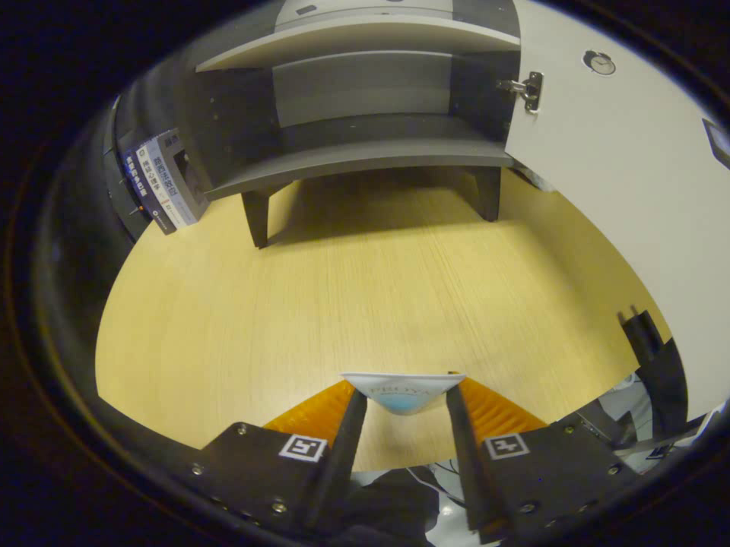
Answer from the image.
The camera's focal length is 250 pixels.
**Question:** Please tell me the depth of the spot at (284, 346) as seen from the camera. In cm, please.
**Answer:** Roughly 23.2 centimetres

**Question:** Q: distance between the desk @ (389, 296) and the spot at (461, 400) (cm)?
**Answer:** Roughly 16.2 centimetres

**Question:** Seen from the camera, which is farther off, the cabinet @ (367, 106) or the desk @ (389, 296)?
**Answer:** The cabinet

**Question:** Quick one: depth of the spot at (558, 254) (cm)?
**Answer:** Roughly 26.6 centimetres

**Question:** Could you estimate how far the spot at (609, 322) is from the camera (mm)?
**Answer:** Roughly 189 millimetres

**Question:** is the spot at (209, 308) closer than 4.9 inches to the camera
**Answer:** No

